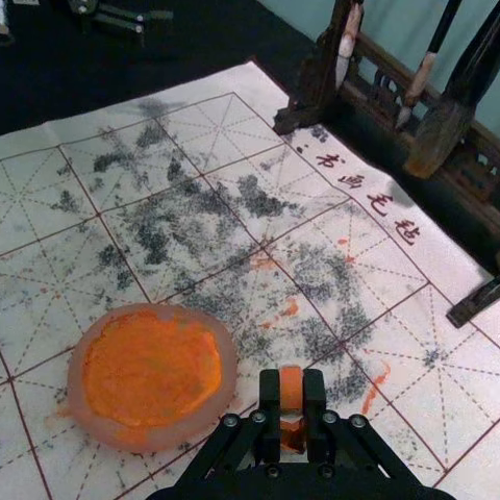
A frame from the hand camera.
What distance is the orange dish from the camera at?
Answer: roughly 0.246 m
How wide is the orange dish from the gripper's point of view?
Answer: roughly 0.101 m
